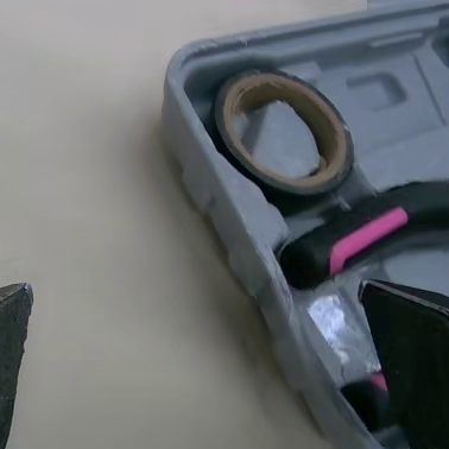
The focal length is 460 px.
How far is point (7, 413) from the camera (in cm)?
8.3
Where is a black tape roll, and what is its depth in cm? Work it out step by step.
Location: (245, 93)
Edges: (219, 93), (347, 173)
Apparent size = √((347 - 219)² + (173 - 93)²) = 151 px
Actual size ≈ 4.4 cm
Distance = focal length · actual size / apparent size = 460 · 4.4 / 151 = 13.4 cm
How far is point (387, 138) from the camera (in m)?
0.15
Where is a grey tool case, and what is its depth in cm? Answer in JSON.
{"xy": [427, 115], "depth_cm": 16.2}
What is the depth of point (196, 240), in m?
0.13
